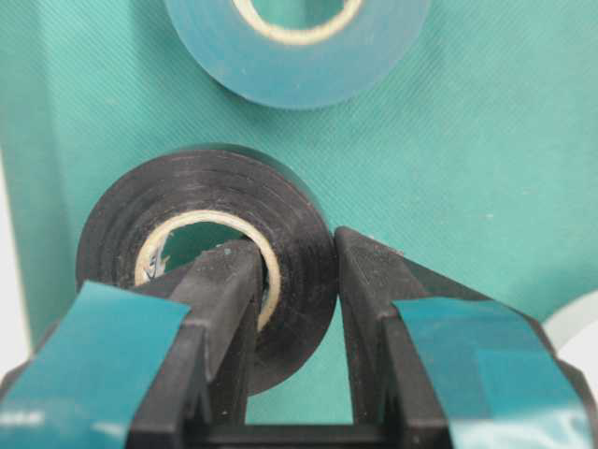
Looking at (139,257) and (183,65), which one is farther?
(183,65)

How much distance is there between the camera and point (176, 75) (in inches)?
7.05

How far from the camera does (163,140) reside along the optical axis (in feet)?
0.600

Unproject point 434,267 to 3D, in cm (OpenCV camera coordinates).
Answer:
(4.6, 1.5, 19.1)

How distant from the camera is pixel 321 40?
16.0cm

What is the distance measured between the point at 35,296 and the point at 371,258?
4.76 inches

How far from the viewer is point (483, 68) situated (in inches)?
7.00

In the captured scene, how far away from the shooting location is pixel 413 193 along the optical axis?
18.6 centimetres

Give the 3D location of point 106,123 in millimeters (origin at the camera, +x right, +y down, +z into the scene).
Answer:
(-56, -30, 182)

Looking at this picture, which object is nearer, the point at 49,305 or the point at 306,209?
the point at 306,209

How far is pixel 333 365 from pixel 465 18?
11.6 cm

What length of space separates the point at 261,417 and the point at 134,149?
0.323 ft

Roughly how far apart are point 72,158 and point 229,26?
6.6 cm

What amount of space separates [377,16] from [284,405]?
0.416 feet

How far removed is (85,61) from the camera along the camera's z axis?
0.178 meters

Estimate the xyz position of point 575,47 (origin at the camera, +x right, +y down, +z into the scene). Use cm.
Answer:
(8.5, -5.1, 17.6)

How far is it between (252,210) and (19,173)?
83 mm

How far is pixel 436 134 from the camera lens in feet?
0.598

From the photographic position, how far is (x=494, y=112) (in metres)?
0.180

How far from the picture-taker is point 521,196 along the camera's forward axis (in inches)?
7.30

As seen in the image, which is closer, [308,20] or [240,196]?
[240,196]
